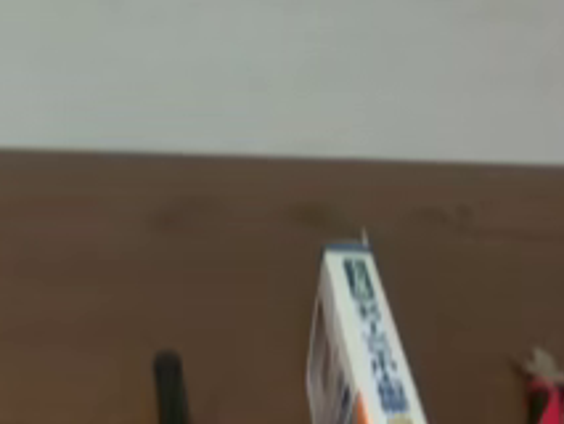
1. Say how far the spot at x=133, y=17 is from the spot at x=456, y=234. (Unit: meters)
Somewhere around 0.245 meters.
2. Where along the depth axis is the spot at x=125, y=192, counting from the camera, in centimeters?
56.4 centimeters.
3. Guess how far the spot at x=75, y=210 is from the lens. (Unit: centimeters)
It's 53.7 centimeters away.
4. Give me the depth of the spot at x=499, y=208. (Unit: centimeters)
Estimated at 59.6 centimeters.
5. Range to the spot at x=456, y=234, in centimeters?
Its depth is about 56.0 centimeters.
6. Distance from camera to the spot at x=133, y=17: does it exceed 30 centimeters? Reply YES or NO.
YES
